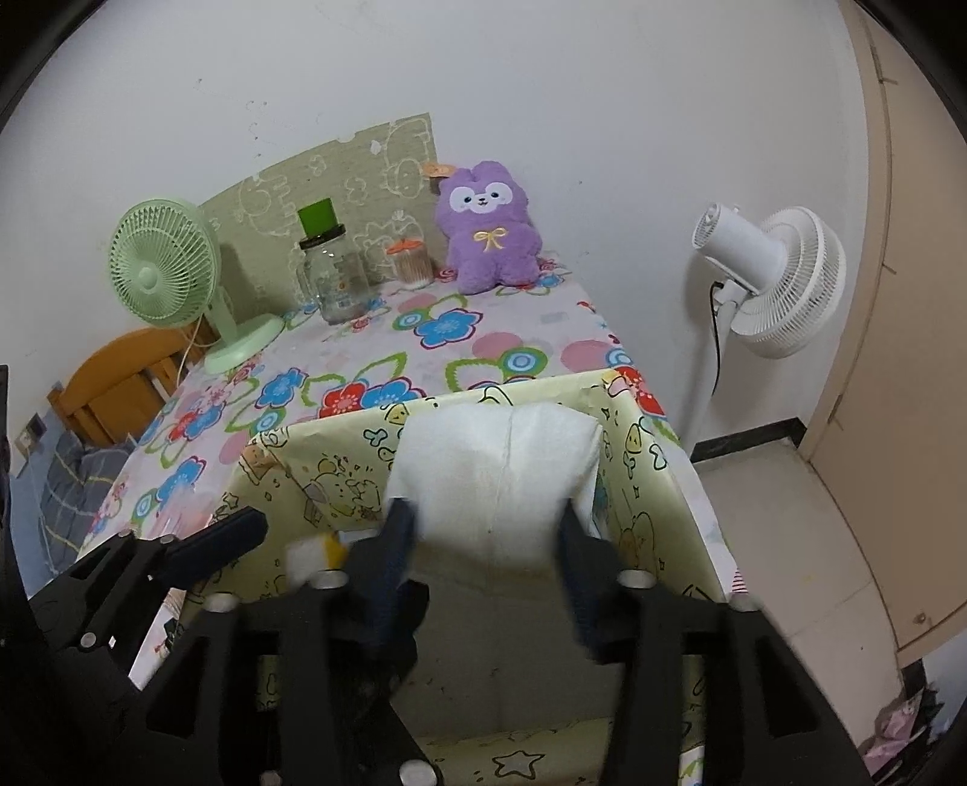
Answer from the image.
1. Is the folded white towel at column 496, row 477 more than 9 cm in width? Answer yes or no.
No.
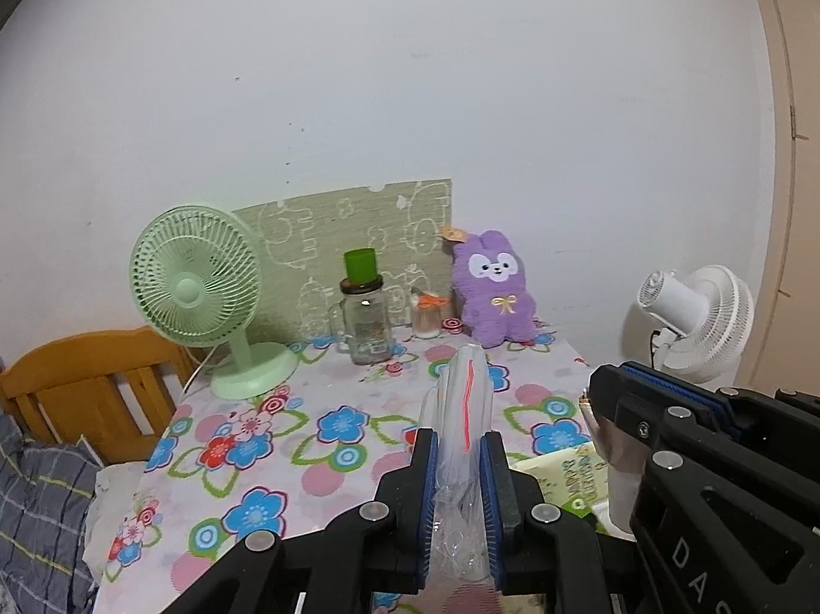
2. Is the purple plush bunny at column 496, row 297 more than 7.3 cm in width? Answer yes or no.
Yes.
